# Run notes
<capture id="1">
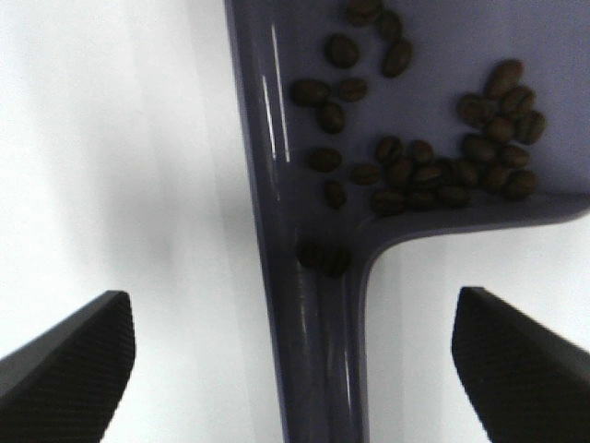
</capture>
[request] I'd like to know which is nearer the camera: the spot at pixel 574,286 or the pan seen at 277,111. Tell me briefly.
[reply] Closer: the pan seen at 277,111
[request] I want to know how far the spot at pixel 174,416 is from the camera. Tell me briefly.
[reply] 179mm from the camera.
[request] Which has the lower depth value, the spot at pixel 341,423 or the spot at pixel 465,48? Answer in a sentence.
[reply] It's the spot at pixel 465,48.
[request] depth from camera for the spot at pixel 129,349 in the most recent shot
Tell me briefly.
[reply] 116mm or so.
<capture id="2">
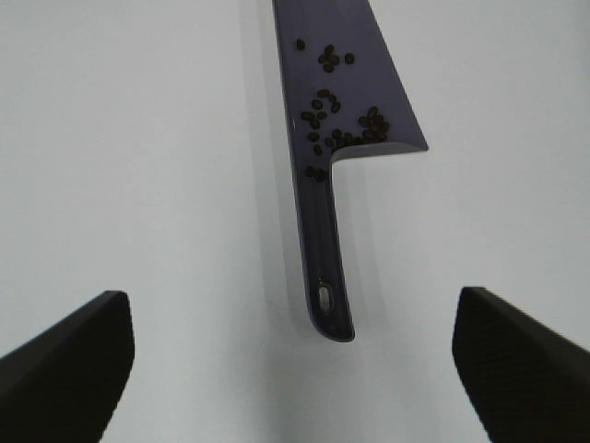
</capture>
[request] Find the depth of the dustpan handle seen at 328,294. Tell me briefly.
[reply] Somewhere near 329mm.
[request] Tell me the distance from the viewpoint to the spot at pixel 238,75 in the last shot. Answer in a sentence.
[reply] The camera is 390mm from the spot at pixel 238,75 in the last shot.
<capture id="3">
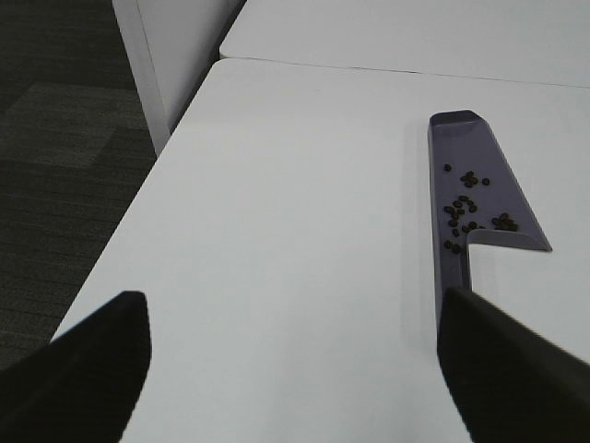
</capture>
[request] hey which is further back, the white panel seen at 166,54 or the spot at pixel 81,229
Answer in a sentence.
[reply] The spot at pixel 81,229, it's more distant.
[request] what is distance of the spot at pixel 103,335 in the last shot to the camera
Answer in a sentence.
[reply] It's roughly 93mm from the lens.
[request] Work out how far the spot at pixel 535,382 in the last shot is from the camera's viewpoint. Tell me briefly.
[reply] Somewhere near 80mm.
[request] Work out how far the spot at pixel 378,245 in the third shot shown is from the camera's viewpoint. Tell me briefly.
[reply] 461mm from the camera.
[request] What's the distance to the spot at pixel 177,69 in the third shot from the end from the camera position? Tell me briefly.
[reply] Estimated at 141mm.
